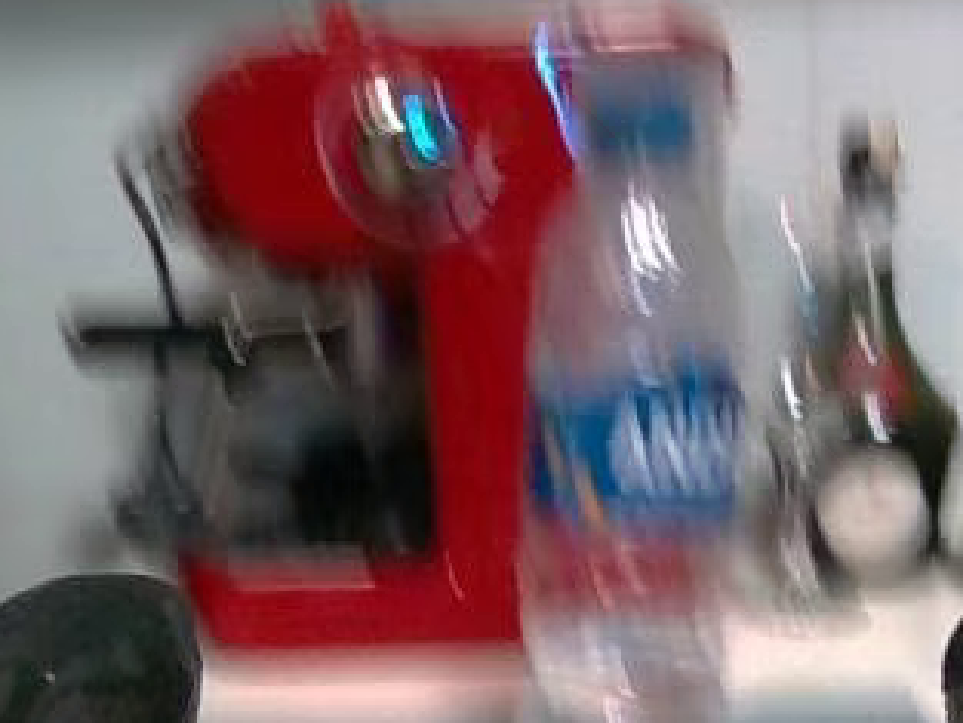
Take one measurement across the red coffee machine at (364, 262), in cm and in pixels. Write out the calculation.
Real size: about 27.6 cm
Edge pixels: (231, 645), (446, 29)
Size in the image = sqrt((446 - 231)^2 + (645 - 29)^2) = 652 px
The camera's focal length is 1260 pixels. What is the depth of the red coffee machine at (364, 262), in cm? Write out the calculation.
Distance = focal length * real size / size in the image = 1260 * 27.6 / 652 = 53.3 cm
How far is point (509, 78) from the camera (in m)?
0.505
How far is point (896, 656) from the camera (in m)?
0.533
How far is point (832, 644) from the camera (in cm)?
54.8
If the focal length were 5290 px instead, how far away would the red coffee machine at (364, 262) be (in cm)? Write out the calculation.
Distance = focal length * real size / size in the image = 5290 * 27.6 / 652 = 223.9 cm
